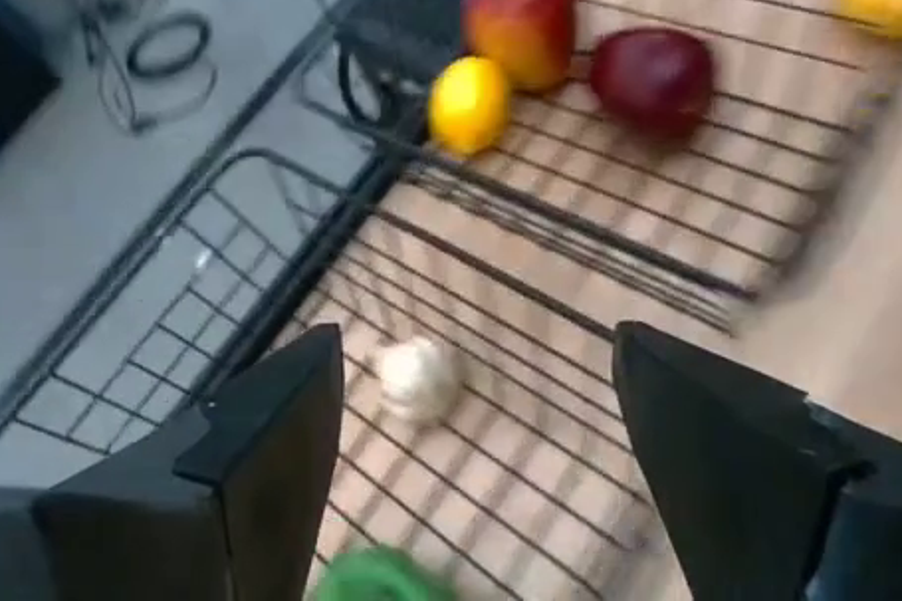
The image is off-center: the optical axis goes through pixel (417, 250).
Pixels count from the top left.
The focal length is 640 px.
Input: What is the 3D position of the lemon relative to the camera, given as x, y, z in millimeters with axes x right, y up, z forward?
Output: (33, 97, 421)
Input: I need the 3D location of the whitish bulb in the camera's coordinate frame (x right, y up, z forward). What is it in millimeters?
Output: (-2, -70, 349)
